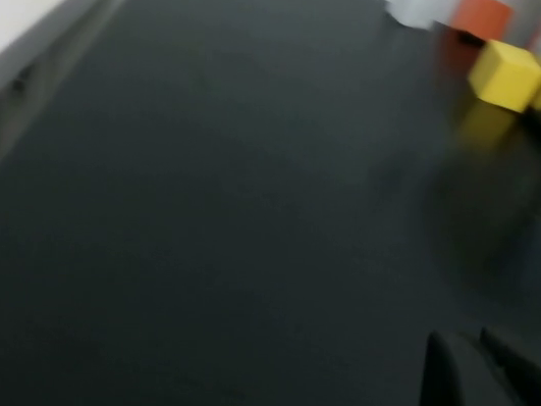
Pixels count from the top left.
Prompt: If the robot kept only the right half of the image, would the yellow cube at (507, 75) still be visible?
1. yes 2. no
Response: 1. yes

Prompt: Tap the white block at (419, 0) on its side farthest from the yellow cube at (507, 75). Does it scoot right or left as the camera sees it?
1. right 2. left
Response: 1. right

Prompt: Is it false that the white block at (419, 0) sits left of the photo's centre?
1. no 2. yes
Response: 2. yes

